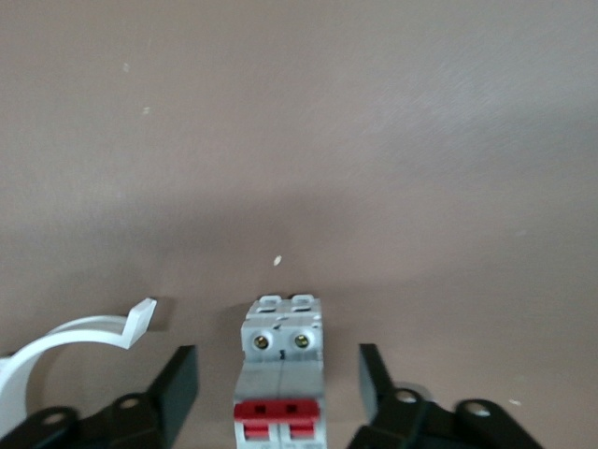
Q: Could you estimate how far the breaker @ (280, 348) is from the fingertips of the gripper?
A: 0.7 centimeters
